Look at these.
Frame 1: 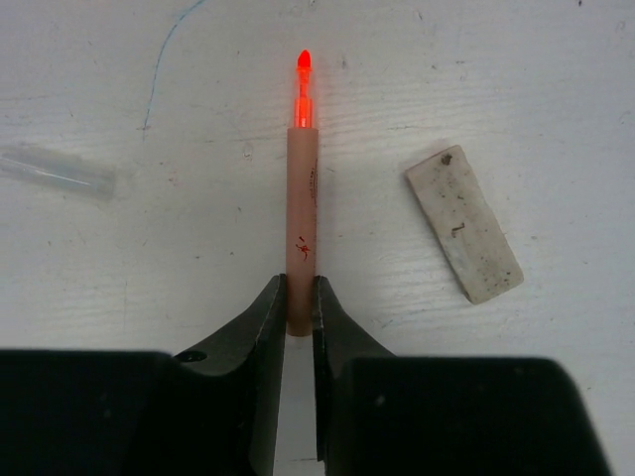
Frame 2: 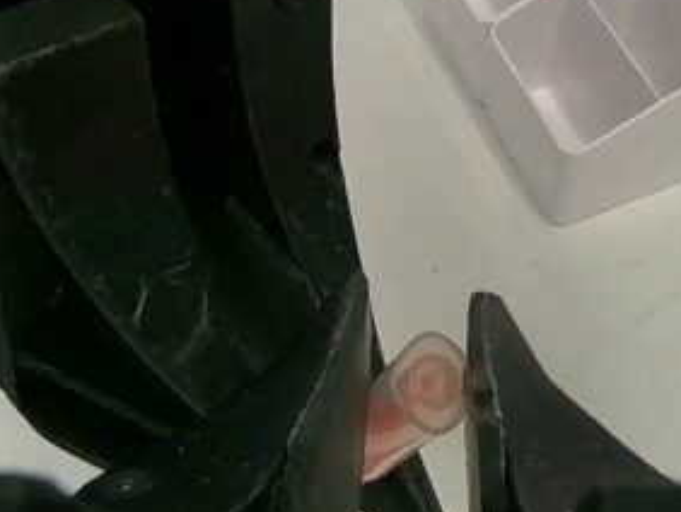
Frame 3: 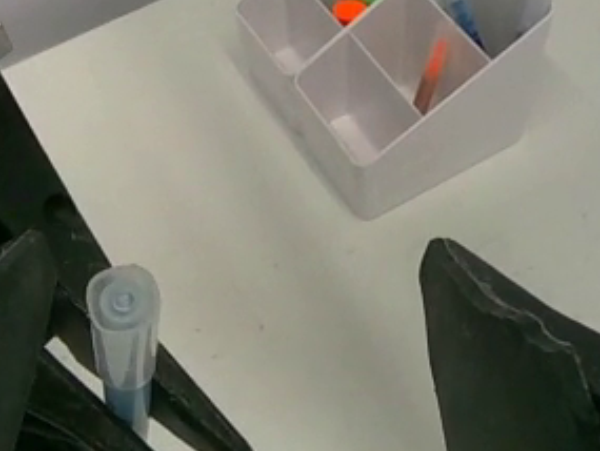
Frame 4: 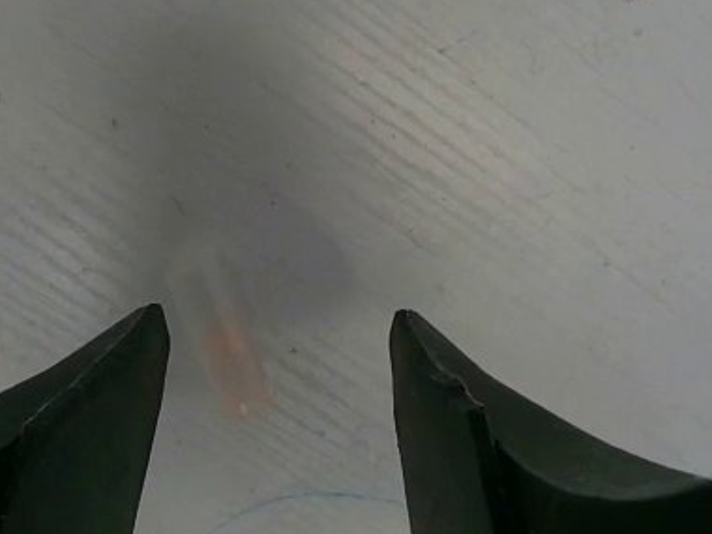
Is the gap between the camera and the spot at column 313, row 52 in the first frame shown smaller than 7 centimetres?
No

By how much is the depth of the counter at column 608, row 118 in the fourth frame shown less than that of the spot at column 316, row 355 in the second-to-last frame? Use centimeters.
36.8 centimetres

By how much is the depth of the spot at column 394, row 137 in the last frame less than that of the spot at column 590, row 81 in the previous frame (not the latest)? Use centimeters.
47.3 centimetres

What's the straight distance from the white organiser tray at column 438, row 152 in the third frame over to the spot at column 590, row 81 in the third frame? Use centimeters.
16.5 centimetres

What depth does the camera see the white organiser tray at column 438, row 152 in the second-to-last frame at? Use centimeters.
56.4 centimetres

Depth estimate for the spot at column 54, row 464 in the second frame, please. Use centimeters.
44.6 centimetres

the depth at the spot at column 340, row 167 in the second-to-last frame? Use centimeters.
57.3 centimetres

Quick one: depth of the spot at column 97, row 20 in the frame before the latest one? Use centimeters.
78.0 centimetres

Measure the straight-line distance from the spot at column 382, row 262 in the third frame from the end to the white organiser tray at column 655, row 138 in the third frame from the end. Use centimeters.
14.7 centimetres

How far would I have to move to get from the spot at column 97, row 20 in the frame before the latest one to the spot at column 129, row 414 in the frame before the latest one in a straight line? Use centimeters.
65.5 centimetres

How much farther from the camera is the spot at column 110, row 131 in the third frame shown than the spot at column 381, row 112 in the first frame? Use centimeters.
52.4 centimetres

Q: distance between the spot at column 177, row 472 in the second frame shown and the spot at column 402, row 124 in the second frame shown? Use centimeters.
44.7 centimetres

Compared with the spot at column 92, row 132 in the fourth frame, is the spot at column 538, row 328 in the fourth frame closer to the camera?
No

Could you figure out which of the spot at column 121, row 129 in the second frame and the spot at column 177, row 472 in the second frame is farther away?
The spot at column 121, row 129 in the second frame

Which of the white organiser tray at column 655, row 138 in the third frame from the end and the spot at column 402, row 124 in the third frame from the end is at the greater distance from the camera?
The spot at column 402, row 124 in the third frame from the end

